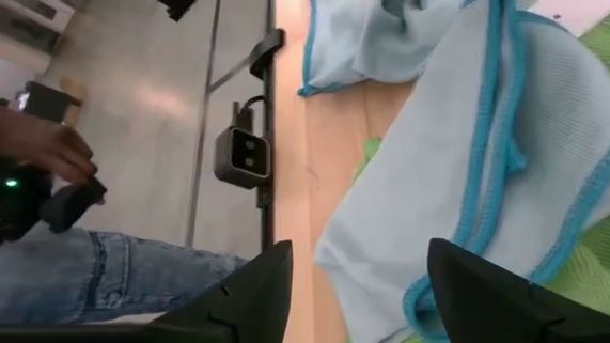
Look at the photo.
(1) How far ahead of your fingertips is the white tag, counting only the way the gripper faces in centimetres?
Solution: 10.4 cm
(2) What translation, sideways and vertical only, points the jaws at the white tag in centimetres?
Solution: right: 12.5 cm, up: 7.9 cm
